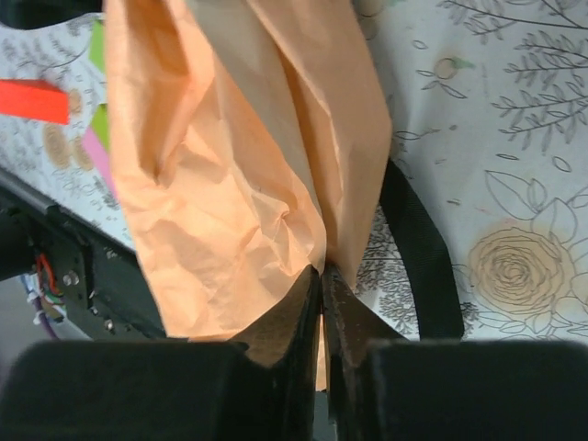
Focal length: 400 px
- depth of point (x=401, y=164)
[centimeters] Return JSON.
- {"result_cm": 17.6}
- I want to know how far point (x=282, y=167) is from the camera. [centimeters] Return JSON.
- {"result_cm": 13.8}
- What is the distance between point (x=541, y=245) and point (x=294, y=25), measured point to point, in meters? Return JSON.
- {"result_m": 0.124}
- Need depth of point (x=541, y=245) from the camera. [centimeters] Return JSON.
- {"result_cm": 15.0}
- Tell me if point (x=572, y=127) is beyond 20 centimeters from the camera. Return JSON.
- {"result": false}
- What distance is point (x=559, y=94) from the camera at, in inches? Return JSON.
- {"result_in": 5.3}
